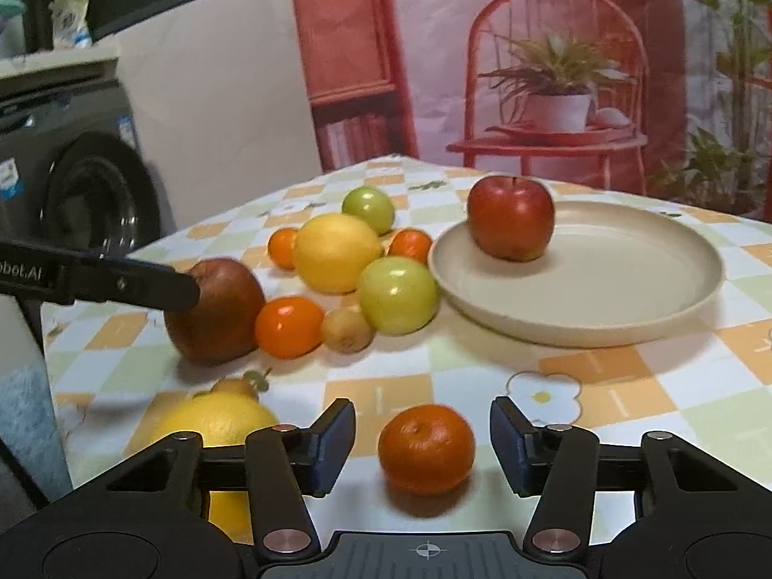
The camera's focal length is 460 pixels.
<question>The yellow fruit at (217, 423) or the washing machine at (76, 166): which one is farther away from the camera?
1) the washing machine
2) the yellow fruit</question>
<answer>1)</answer>
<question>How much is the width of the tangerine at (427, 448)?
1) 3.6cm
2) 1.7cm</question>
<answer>1)</answer>
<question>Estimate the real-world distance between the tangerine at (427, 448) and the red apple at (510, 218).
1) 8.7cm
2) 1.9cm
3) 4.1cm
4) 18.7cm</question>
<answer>4)</answer>
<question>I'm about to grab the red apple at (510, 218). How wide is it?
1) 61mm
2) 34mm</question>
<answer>1)</answer>
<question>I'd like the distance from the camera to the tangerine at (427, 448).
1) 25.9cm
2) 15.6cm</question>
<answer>2)</answer>
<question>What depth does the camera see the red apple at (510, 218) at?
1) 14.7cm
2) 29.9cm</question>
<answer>2)</answer>
